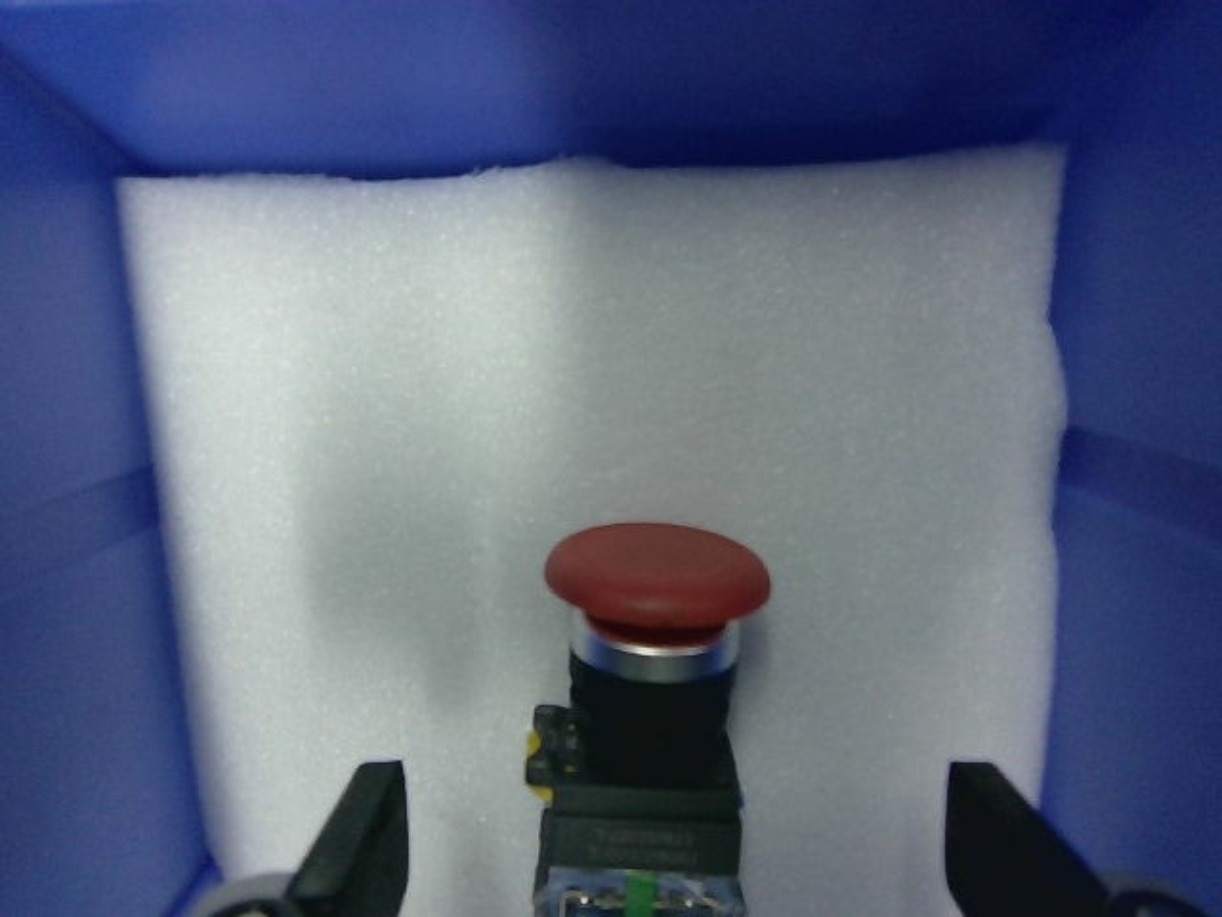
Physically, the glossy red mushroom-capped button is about 1.4 inches in length.
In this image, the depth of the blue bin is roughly 5.5 inches.
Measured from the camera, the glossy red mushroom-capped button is 5.6 inches away.
